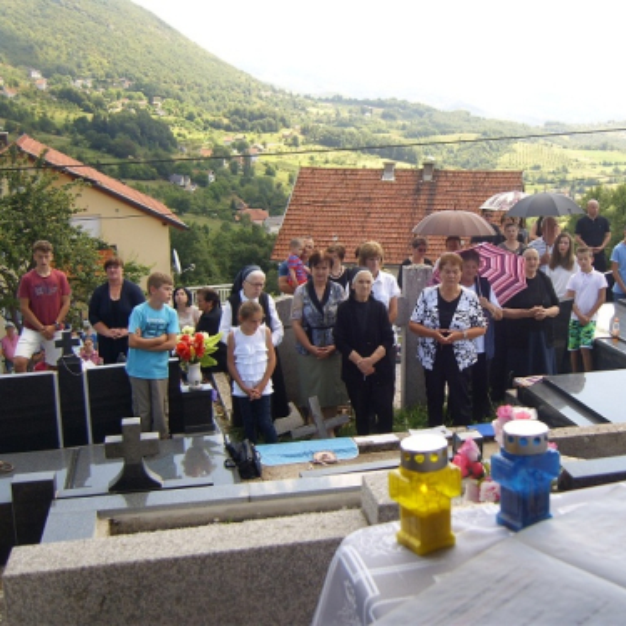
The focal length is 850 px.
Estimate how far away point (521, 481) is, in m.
2.248
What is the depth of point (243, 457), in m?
6.355
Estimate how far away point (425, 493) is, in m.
2.234
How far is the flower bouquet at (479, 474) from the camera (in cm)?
417.6
